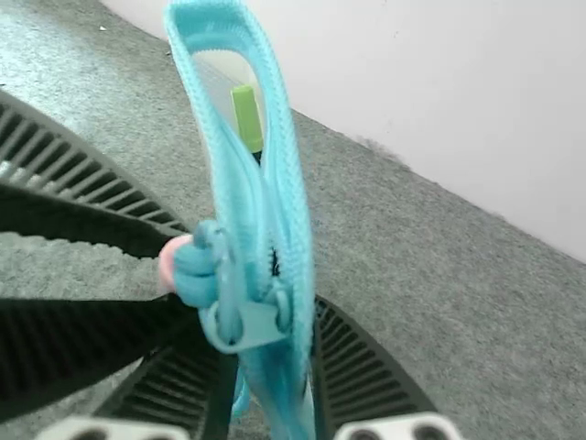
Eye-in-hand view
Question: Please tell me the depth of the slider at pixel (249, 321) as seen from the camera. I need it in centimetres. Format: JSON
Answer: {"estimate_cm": 9.5}

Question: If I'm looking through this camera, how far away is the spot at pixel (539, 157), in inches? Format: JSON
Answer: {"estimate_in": 15.9}

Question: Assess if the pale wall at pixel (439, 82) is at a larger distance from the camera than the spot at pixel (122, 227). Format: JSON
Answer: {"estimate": true}

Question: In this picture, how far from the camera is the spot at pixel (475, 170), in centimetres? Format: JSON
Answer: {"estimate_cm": 44.1}

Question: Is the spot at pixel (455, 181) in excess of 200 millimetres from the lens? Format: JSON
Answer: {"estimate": true}

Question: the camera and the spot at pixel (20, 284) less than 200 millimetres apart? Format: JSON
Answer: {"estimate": false}

